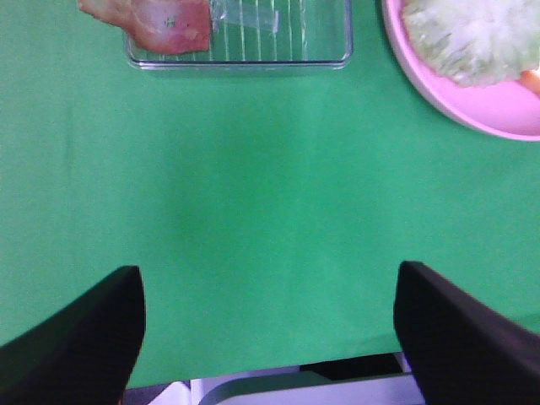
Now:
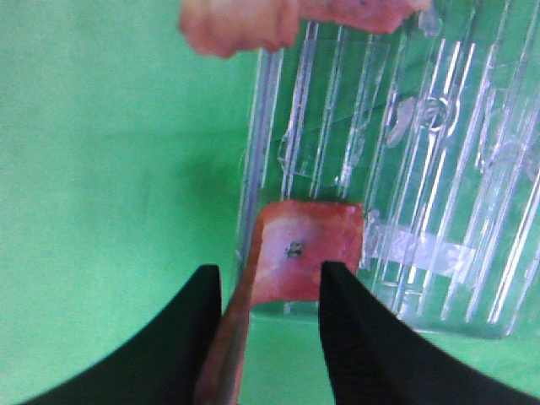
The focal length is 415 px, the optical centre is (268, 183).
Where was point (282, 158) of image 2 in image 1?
out of view
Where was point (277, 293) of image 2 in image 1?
[165, 48]
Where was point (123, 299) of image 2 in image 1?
[71, 77]
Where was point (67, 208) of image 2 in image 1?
[27, 18]
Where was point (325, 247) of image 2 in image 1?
[187, 15]
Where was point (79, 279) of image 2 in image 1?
[40, 66]
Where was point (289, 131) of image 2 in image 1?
out of view
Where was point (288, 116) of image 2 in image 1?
out of view
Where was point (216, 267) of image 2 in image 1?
on the gripper
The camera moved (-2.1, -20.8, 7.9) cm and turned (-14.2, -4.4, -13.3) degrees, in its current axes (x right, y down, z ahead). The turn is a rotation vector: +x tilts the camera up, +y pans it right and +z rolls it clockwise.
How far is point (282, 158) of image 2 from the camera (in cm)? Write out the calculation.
Match in image 1: out of view, so can't triangulate
Depth by eye ≈ 15.8 cm
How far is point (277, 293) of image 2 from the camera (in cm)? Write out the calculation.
Match in image 1: (165, 48)
Lens distortion: small
Without the rotation = (165, 48) rotated by (14.2, 4.4, 13.3) degrees = (237, -95)
Disparity in y = -95 - 293 = -388 px
Pixels from centre = -95 - 183 = -278 px
Depth = (focal length × move down - pixels from centre × move ahead) / disparity = (415 × (-20.8) - (-278) × 7.9) / (-388) = (-8632 - (-2196.2)) / (-388) = -6435.8 / (-388) = 16.6 cm
